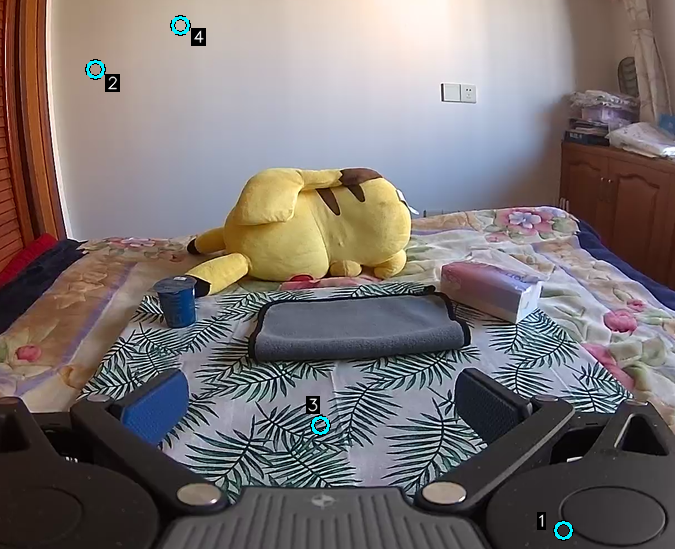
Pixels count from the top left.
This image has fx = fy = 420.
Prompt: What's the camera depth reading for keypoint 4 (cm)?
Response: About 145.5 cm

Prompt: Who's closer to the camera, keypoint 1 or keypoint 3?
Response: Keypoint 1

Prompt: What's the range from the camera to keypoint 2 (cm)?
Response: About 146.6 cm

